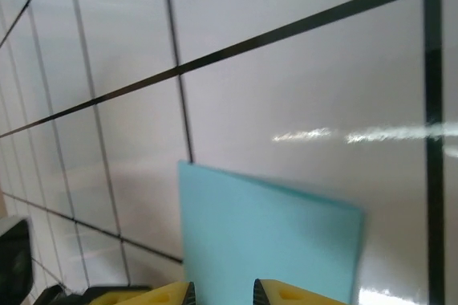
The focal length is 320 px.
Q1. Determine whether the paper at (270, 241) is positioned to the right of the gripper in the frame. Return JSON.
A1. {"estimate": true}

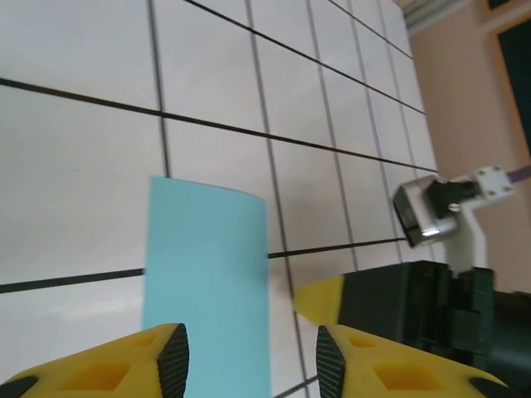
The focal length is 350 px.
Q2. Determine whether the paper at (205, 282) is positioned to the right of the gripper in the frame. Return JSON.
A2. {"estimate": false}

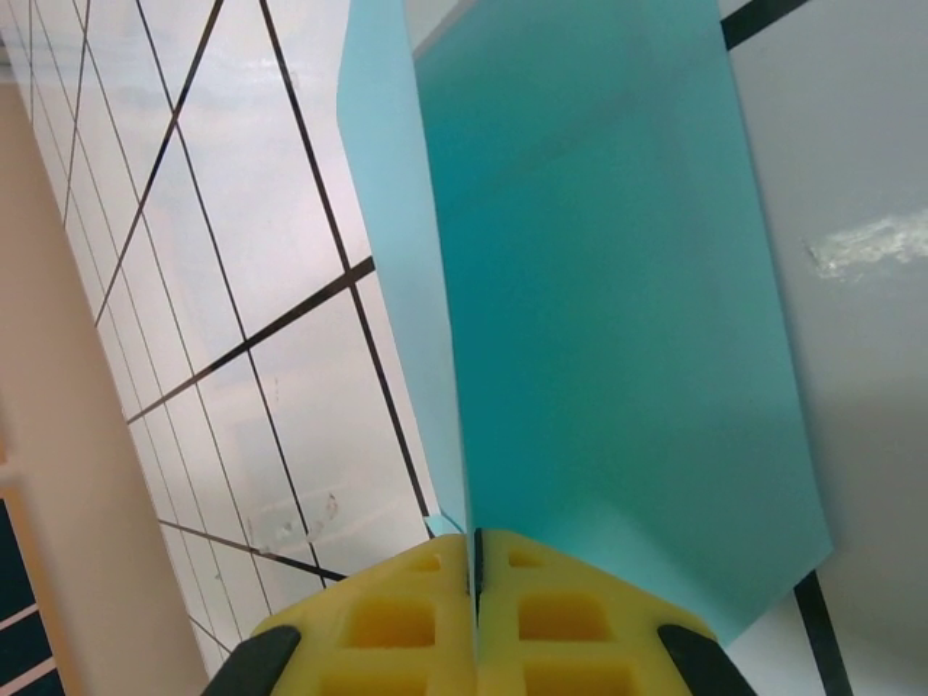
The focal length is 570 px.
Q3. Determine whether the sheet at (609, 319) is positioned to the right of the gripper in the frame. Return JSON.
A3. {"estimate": true}

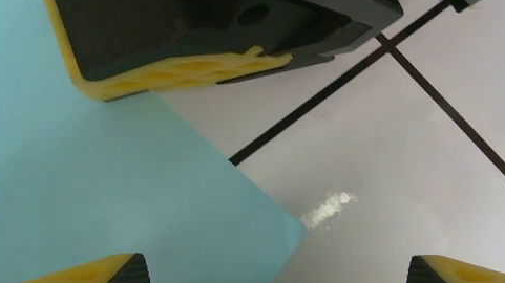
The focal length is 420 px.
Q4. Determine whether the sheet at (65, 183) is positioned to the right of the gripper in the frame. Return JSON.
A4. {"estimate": false}

